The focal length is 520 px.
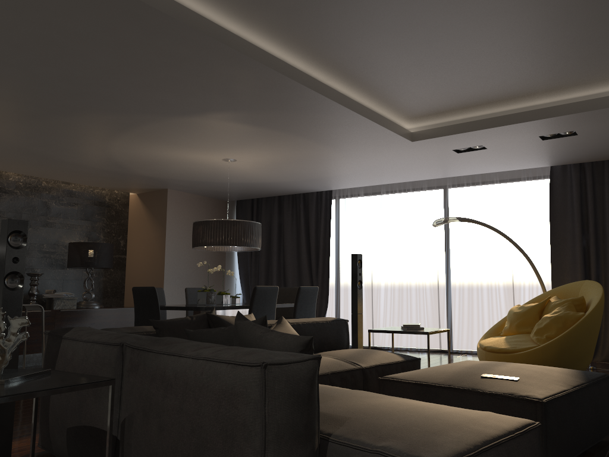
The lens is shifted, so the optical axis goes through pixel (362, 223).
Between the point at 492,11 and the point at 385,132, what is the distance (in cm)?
207

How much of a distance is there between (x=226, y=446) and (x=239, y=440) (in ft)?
0.22

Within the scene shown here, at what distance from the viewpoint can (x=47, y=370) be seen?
7.38 feet

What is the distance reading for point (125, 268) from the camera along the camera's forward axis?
847 centimetres

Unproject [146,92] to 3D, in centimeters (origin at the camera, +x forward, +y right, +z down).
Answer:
(420, -174, -105)

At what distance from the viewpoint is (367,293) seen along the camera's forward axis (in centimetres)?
832

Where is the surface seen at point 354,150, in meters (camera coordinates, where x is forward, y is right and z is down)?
(5.99, -0.08, -0.83)

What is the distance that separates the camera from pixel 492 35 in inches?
145

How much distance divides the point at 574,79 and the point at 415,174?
3029 millimetres

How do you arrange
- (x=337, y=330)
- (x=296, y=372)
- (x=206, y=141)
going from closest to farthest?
(x=296, y=372), (x=337, y=330), (x=206, y=141)

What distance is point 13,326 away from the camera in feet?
7.10

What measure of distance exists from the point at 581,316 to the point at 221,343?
339cm

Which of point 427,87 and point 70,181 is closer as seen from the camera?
point 427,87

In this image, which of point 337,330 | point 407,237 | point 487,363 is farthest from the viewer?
point 407,237

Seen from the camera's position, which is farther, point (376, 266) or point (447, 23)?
point (376, 266)

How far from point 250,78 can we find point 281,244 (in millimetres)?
5313

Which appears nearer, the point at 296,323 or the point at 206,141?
the point at 296,323

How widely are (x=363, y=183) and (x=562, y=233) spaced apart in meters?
2.88

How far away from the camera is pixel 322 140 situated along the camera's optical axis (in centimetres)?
556

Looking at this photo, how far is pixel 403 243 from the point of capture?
815 centimetres

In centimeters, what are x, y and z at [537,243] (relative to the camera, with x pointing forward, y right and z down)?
(729, 244, 28)

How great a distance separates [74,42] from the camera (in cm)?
336

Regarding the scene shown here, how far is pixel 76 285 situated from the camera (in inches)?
306
